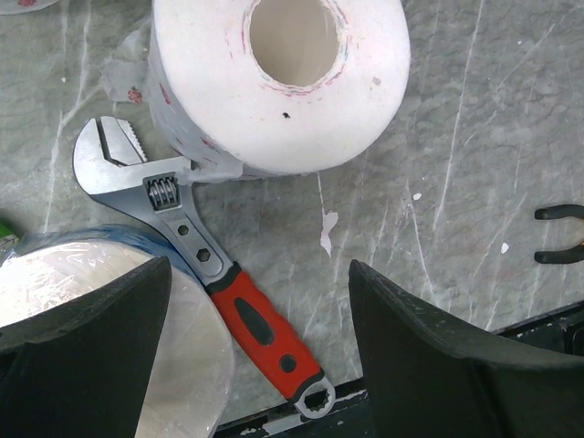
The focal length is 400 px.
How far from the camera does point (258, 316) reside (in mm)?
265

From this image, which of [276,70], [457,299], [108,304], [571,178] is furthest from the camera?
[571,178]

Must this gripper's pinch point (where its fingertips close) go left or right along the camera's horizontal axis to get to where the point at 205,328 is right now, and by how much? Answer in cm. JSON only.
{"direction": "left", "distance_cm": 2.4}

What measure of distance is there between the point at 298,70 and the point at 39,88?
164 mm

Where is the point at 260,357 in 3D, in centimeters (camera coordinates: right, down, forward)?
(-2.2, 9.5, 26.9)

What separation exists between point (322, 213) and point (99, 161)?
0.15 meters

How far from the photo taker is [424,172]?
326 millimetres

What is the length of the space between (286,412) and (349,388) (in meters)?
0.06

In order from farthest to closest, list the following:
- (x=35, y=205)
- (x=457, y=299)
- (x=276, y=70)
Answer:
(x=457, y=299), (x=35, y=205), (x=276, y=70)

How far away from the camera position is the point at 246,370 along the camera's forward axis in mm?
281

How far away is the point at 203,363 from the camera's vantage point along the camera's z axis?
0.543 ft

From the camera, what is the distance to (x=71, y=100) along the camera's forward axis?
23.1 cm

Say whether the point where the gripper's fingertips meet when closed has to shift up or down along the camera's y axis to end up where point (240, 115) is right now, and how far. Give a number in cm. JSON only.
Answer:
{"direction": "up", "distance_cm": 5.9}

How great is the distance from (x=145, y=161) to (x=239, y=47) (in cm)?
11.4

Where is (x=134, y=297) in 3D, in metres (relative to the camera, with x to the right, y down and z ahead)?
(-0.044, 0.022, 0.107)

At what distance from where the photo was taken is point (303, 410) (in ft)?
0.94

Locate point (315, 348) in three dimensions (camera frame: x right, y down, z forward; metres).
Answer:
(0.017, 0.098, 0.299)

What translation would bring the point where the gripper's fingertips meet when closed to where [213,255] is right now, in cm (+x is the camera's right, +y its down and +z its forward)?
(-3.9, 0.5, 10.8)

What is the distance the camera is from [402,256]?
32.3 centimetres

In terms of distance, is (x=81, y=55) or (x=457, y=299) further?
(x=457, y=299)

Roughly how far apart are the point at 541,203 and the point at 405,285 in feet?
0.54

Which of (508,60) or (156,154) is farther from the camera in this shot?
(508,60)

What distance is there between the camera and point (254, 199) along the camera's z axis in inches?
10.86

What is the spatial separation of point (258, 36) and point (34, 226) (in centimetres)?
17.6

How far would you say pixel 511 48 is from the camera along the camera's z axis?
13.89 inches

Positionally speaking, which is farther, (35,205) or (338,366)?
(338,366)

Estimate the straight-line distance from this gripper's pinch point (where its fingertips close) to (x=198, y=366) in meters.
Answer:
0.05
